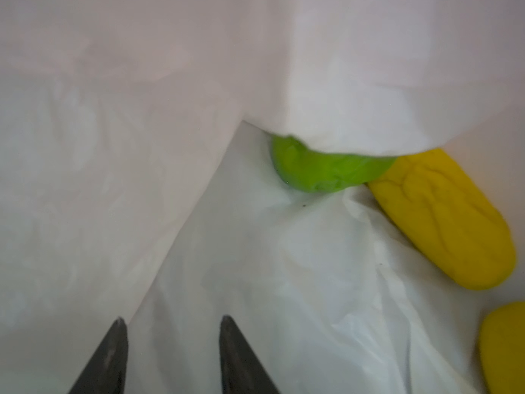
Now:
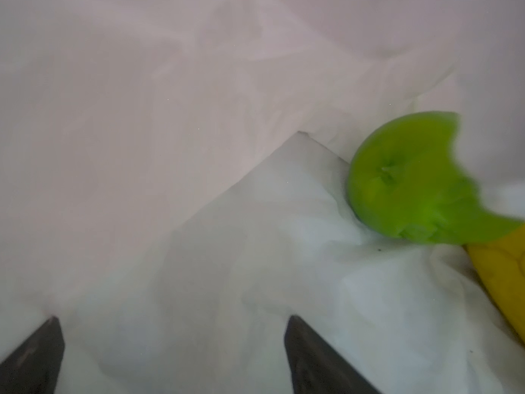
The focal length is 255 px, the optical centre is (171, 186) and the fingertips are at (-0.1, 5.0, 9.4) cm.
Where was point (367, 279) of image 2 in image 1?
[297, 234]
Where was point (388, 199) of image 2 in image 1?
[301, 163]
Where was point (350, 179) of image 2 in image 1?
[273, 151]
